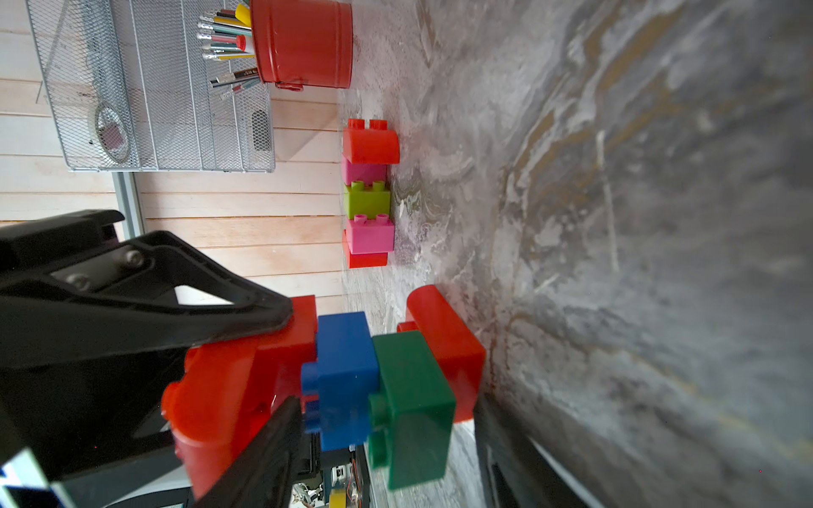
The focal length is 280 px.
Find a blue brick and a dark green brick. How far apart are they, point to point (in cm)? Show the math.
Blue brick: pixel (343, 373), depth ≈ 8.3 cm
Dark green brick: pixel (413, 403), depth ≈ 7.5 cm
Offset across the image ≈ 2.0 cm
Depth offset = 8.3 - 7.5 = 0.8 cm
Distance = √(offset across the image² + depth offset²) = √(2.0² + 0.8²) = 2.2 cm
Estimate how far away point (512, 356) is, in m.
0.087
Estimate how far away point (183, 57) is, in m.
0.475
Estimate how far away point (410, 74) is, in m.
0.161
